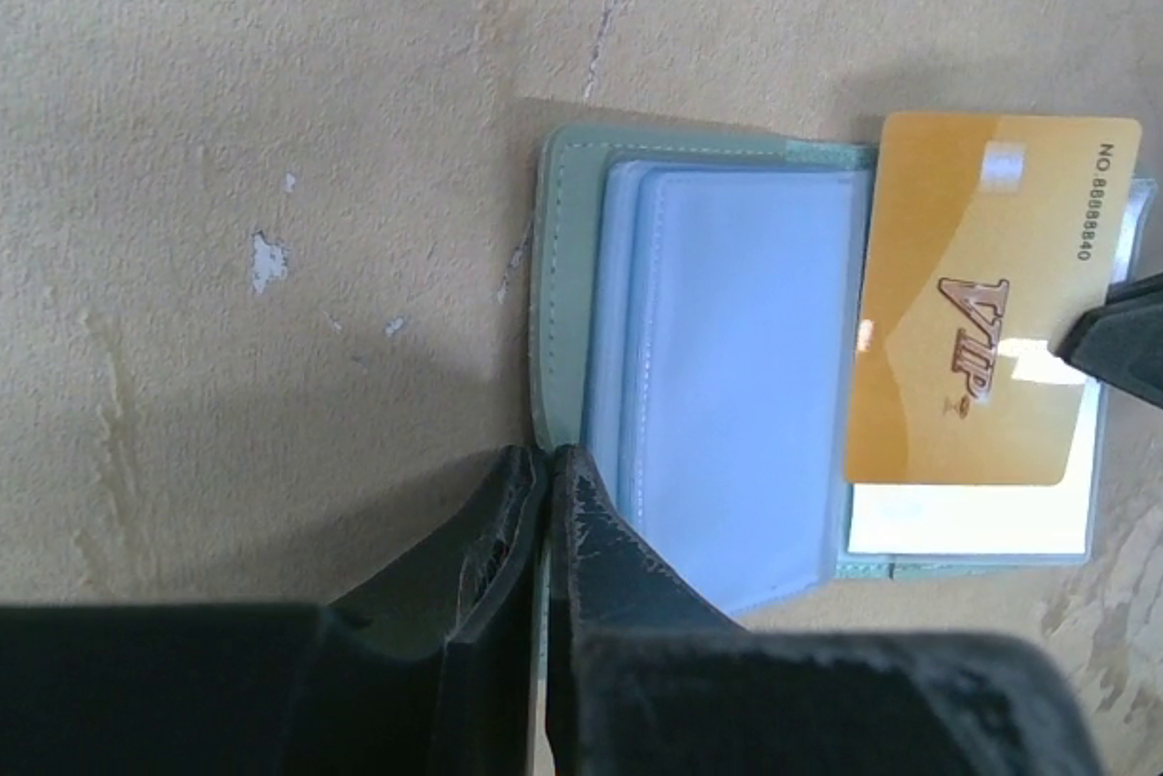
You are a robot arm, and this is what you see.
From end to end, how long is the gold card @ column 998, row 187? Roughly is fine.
0.08 m, roughly.
